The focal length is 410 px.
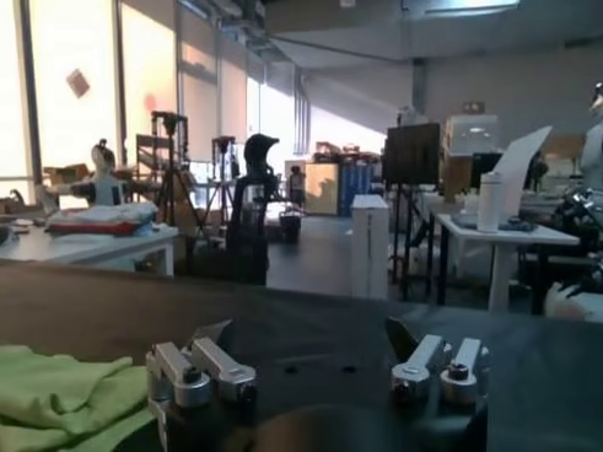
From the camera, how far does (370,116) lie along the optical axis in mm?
7614

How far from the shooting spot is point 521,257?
3.56m

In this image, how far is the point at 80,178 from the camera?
4254mm

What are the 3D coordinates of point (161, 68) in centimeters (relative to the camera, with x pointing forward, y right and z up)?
(589.7, -205.6, 231.3)

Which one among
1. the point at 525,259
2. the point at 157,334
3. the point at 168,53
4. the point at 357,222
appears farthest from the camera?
the point at 168,53

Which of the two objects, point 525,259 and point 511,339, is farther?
point 525,259

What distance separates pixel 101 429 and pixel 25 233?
1.18 m

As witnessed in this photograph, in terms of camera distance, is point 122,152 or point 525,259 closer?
point 525,259

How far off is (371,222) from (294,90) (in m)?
6.74

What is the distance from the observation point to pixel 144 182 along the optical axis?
14.063ft

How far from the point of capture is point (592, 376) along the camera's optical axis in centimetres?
44.0

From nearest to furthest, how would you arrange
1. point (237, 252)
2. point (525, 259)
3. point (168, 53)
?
point (237, 252)
point (525, 259)
point (168, 53)

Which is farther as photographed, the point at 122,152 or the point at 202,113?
the point at 202,113

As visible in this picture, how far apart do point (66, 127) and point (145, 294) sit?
458.6 cm

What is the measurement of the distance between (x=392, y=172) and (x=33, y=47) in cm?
394.3

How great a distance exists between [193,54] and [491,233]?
646.9 cm

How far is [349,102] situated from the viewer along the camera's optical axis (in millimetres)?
7638

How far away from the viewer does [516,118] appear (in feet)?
23.96

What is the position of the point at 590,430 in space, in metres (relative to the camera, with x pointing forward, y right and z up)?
(0.349, 0.249, -0.176)

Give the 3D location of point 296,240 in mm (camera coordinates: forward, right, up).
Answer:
(5413, -69, -190)

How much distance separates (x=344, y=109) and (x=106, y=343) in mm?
7616

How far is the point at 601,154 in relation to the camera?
2.44 metres

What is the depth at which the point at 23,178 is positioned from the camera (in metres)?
3.94
